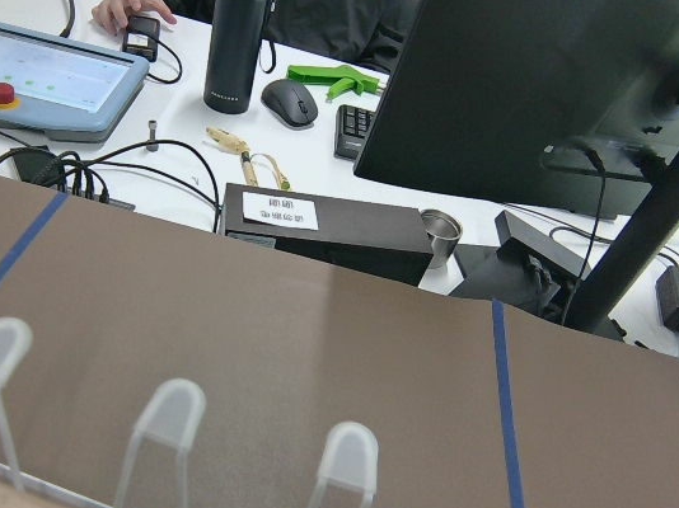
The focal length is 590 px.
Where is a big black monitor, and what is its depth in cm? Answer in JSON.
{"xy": [528, 73], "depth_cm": 50.7}
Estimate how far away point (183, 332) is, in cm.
43.7
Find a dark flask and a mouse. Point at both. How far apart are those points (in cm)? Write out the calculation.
Dark flask: pixel (234, 34), depth ~ 80.2 cm
Mouse: pixel (289, 102), depth ~ 89.8 cm
Gap across the image ~ 9.8 cm
Depth gap = 89.8 - 80.2 = 9.6 cm
Distance = sqrt(gap across the image**2 + depth gap**2) = sqrt(9.8**2 + 9.6**2) = 13.7 cm
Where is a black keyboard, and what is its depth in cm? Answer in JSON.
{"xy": [354, 132], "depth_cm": 88.7}
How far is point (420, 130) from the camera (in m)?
0.55
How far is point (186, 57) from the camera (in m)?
0.98
